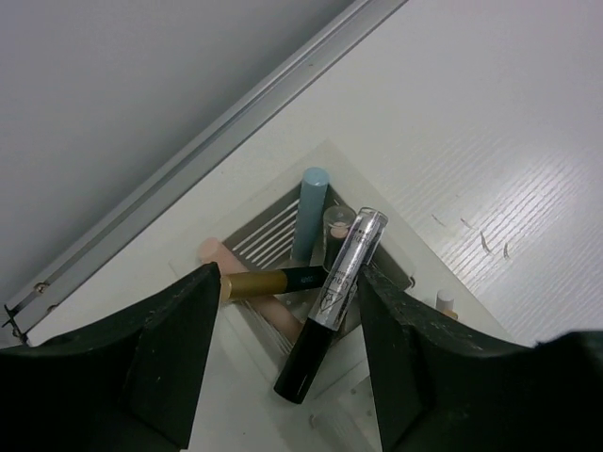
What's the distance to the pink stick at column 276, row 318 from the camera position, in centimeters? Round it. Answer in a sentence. From the lens, the pink stick at column 276, row 318 is about 21 cm away.
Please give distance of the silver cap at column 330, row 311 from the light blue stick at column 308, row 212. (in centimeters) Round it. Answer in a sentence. In the real scene, the silver cap at column 330, row 311 and the light blue stick at column 308, row 212 are separated by 6 cm, point to point.
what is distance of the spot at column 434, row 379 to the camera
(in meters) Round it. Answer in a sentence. The spot at column 434, row 379 appears at a camera distance of 0.07 m.
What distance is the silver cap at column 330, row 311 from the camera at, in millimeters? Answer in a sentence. From the viewpoint of this photo, the silver cap at column 330, row 311 is 158 mm away.
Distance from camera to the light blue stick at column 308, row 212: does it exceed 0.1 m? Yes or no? Yes.
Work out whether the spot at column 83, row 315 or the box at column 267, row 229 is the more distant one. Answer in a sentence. Given the spot at column 83, row 315 and the box at column 267, row 229, the farther one from the lens is the spot at column 83, row 315.
